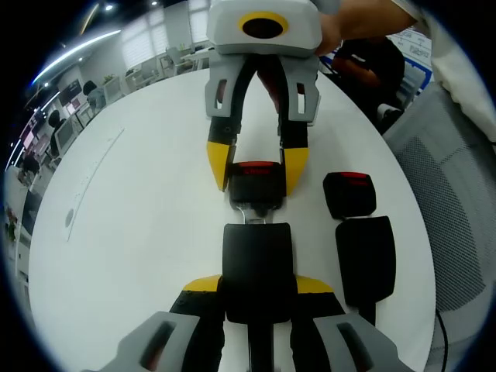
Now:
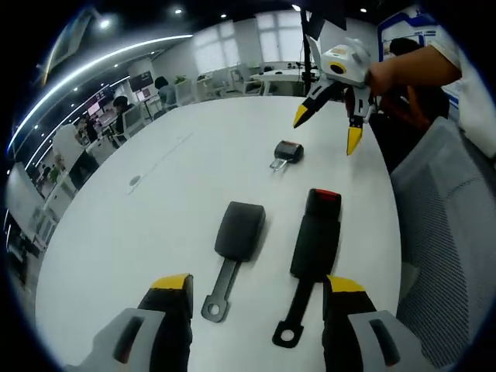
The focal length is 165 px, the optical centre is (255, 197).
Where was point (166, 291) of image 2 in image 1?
on the gripper
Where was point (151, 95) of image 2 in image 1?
[81, 105]
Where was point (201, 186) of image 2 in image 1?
[149, 214]
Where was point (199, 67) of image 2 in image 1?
[127, 61]
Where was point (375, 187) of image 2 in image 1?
[380, 161]
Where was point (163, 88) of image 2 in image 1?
[91, 93]
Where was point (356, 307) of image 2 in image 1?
on the gripper
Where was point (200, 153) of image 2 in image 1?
[135, 158]
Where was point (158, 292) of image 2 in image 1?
on the gripper
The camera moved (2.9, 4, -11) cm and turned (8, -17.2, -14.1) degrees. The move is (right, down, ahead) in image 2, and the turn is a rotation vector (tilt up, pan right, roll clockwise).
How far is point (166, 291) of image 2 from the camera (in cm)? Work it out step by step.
Match in image 1: it moves with the camera, so can't triangulate
Depth ≈ 7.0 cm
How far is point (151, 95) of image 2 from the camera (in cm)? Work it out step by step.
Match in image 1: (81, 105)
Lens distortion: too large to triangulate
Depth ≈ 227.9 cm
